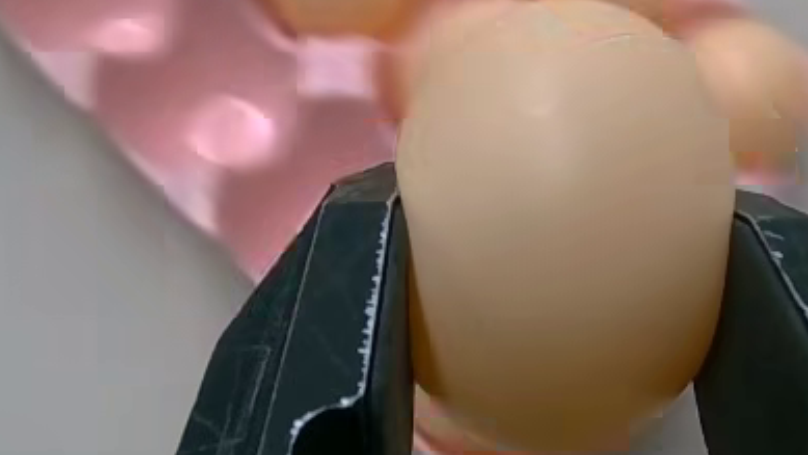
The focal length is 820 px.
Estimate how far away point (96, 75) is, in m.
0.190
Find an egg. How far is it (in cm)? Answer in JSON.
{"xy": [563, 163], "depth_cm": 7.7}
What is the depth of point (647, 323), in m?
0.077
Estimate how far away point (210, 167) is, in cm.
18.5
